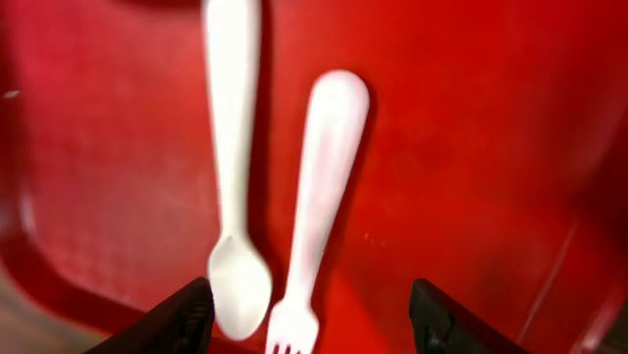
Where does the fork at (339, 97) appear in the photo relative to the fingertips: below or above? The fork at (339, 97) appears above the fingertips in the photo.
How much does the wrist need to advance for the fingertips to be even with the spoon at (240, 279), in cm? Roughly 4.7 cm ahead of the tips.
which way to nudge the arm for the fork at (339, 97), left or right Right!
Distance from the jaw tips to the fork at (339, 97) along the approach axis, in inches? About 1.9 in along the axis.
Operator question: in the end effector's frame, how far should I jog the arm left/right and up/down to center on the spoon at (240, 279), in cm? You'd move 3.4 cm to the left and 3.8 cm down.
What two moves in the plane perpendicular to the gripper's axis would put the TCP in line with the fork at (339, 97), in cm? In the gripper's own frame, pointing the fingers straight at the fork at (339, 97) calls for a shift of 1.0 cm to the right and 4.8 cm up.
